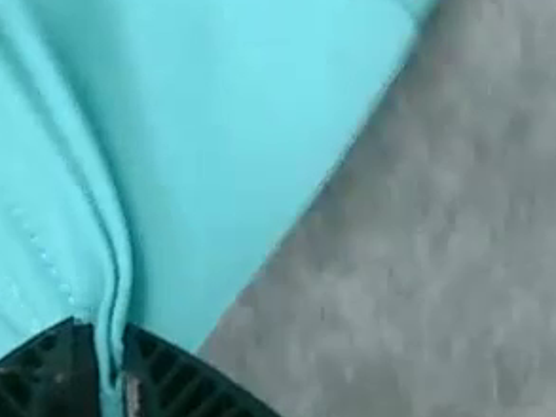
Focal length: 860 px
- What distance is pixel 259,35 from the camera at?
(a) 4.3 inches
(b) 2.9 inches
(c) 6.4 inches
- c
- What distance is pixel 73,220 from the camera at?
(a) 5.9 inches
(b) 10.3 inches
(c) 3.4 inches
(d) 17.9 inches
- a
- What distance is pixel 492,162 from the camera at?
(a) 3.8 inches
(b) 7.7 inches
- b
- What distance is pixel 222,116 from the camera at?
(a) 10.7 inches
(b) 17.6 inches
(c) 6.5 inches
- c
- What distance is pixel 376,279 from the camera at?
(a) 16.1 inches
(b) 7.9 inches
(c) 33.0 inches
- b
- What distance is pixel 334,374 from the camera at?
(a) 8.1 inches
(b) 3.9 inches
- a
